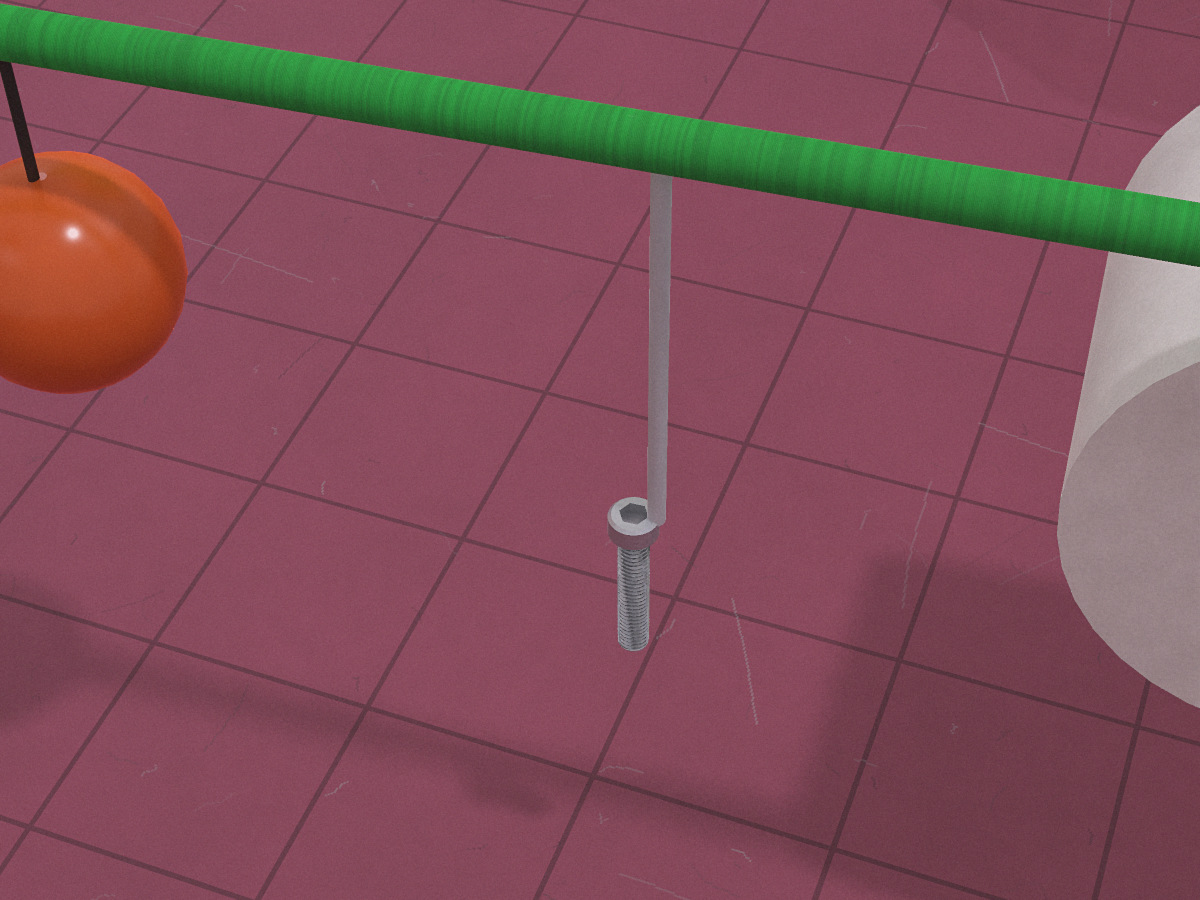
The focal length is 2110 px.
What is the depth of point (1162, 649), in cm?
35.4
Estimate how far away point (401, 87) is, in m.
0.319
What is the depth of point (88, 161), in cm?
36.5
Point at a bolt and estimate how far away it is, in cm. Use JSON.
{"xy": [632, 568], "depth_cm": 38.0}
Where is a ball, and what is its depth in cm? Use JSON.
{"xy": [84, 273], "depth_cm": 35.4}
